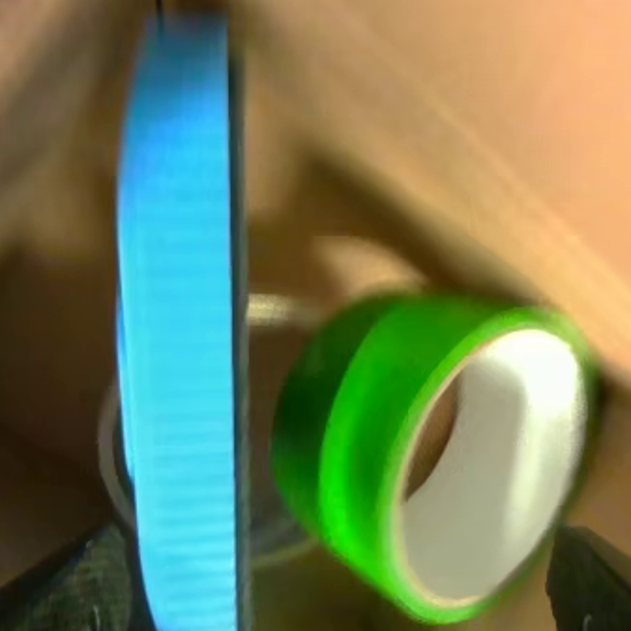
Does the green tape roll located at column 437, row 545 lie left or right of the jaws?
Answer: Hmm, right.
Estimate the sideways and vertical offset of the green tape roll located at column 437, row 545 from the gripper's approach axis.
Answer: It's 2.8 centimeters to the right and 6.1 centimeters down in the gripper's frame.
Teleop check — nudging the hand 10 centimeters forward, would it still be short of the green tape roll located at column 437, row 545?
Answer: Nope
